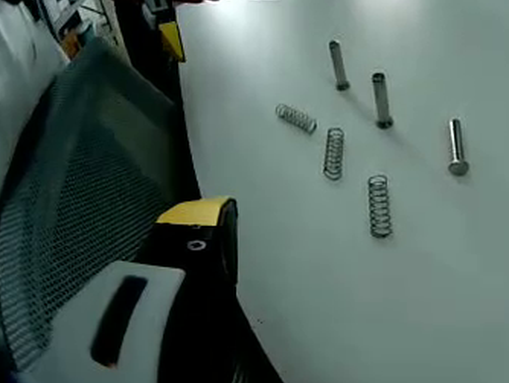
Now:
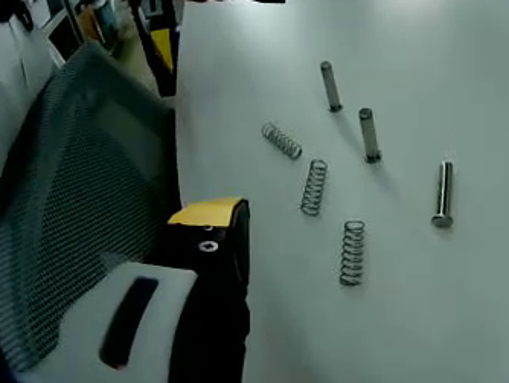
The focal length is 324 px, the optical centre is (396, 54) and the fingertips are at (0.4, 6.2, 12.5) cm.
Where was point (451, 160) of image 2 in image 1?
[458, 117]
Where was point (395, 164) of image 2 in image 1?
[406, 127]
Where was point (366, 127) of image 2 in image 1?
[379, 92]
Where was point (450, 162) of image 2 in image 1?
[457, 119]
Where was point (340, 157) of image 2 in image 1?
[354, 127]
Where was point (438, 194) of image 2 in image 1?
[450, 147]
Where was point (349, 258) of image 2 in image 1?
[377, 211]
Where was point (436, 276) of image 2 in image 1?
[461, 218]
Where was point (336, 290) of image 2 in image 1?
[367, 242]
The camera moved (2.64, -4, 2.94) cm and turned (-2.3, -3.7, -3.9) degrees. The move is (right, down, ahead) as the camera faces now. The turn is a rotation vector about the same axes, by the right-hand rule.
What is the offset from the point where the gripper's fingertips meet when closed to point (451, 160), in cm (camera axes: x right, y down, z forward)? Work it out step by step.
Same point in image 1: (458, 117)
Lens distortion: small
Without the rotation = (458, 117) rotated by (2.3, 3.7, 3.9) degrees = (475, 109)
Disparity in y = 109 - 160 = -51 px
Pixels from centre = 109 - 54 = 55 px
Depth = (focal length * move down - pixels from centre * move ahead) / disparity = (324 * (-4) - 55 * 2.94) / (-51) = (-1296 - 161.7) / (-51) = -1457.7 / (-51) = 28.6 cm
Right of the camera ≈ 5.1 cm
Down from the camera ≈ 9.8 cm
From the fingertips = (right, down, depth) - fingertips = (5.1, 9.8, 28.6) - (0.4, 6.2, 12.5) = (4.7, 3.6, 16.1) cm
Between the fingers? no
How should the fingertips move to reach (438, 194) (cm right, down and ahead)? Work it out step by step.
Same point in image 1: (450, 147)
Lens distortion: too large to triangulate
Estimated depth ≈ 24.5 cm
Right of the camera ≈ 3.4 cm
Down from the camera ≈ 11.4 cm
From the fingertips = (right, down, depth) - fingertips = (3.4, 11.4, 24.5) - (0.4, 6.2, 12.5) = (3.0, 5.2, 12.0) cm
Between the fingers? no
